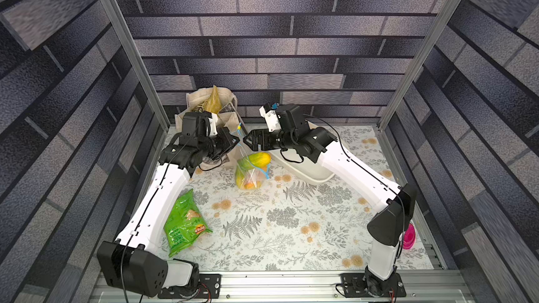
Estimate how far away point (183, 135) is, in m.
0.572
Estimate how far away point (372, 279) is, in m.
0.664
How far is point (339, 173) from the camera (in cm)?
54.4
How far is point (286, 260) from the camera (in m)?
0.809
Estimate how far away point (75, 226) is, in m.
0.671
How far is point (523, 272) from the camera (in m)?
0.591
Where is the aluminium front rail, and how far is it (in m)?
(437, 300), 0.763 m
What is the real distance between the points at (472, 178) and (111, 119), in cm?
124.9
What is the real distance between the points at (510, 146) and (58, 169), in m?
1.225
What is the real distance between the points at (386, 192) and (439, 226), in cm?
61.1
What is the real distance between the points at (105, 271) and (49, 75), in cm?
51.5
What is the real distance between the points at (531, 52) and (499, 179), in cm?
33.9
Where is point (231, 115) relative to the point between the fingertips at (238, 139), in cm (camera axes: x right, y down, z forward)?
-3.8, -9.5, 9.6
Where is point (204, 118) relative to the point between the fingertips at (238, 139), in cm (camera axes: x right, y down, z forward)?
-6.8, -5.2, -18.2
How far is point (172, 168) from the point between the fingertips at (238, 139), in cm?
29.8
